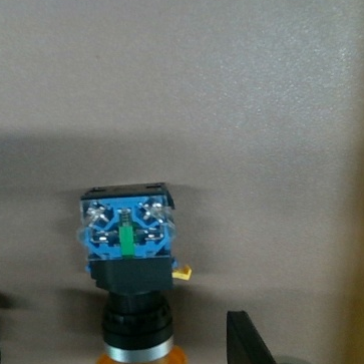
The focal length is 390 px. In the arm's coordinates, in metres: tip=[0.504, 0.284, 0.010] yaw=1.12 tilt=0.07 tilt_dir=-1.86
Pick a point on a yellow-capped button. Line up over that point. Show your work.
Yellow-capped button: at (128, 273)
Spot straight below the gripper: (113, 320)
Offset right in the image ≈ 0.007 m
Offset up in the image ≈ 0.026 m
Image right, in the arm's axes = (cos(yaw), sin(yaw)) = (cos(1.12), sin(1.12)) = (0.436, 0.900)
Image up, in the arm's axes = (-sin(yaw), cos(yaw)) = (-0.900, 0.436)
Move = offset right × image right + offset up × image up = 0.007 × (0.436, 0.900) + 0.026 × (-0.900, 0.436) = (-0.020, 0.018) m
Goal = tip + move = (0.504, 0.284) + (-0.020, 0.018) = (0.484, 0.302) m
Distance to move = √((-0.020)² + 0.018²) = 0.027 m
Already lined up (within 0.02 m)? 0.027 ≥ 0.02, so no
